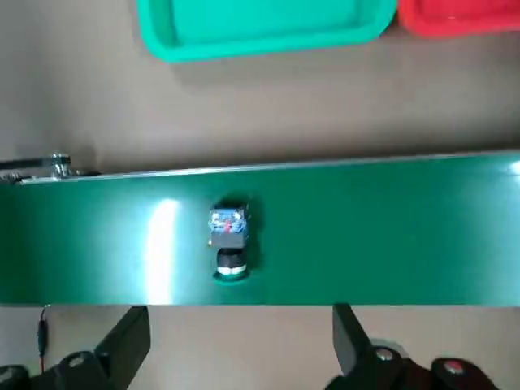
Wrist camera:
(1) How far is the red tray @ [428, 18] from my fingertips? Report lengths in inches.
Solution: 13.4 in.
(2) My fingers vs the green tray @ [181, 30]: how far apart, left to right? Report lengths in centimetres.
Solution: 8.4 cm to the left.
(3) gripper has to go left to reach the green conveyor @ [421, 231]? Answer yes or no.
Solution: No.
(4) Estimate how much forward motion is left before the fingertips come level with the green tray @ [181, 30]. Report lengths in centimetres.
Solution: 23.0 cm.
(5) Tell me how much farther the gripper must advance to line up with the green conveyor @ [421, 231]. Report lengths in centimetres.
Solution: 15.0 cm.
